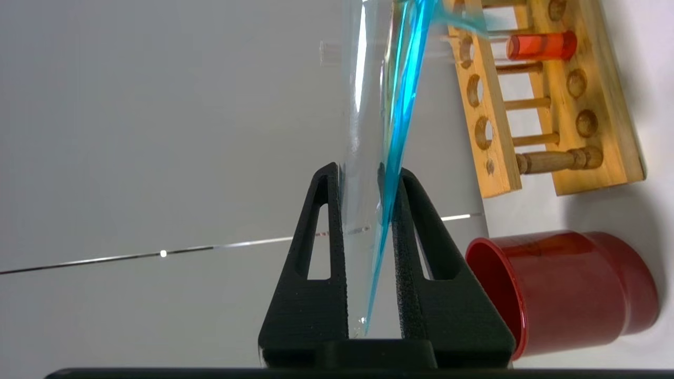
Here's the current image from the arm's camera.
> Estimate depth: the spot at (x=175, y=185).
434 millimeters
> What's the z-distance of the spot at (x=210, y=232) from the camera?
426 millimeters
> How far away does the spot at (x=269, y=261) sit from the point where this was shot?
421 millimeters
> Calculate the distance from the spot at (x=45, y=349) to the spot at (x=464, y=178).
556 millimeters
> From this vantage point, how far off is the spot at (x=45, y=349)?
406 millimeters
> Between the spot at (x=317, y=49) and the spot at (x=210, y=232), what's the distance?
278 millimeters
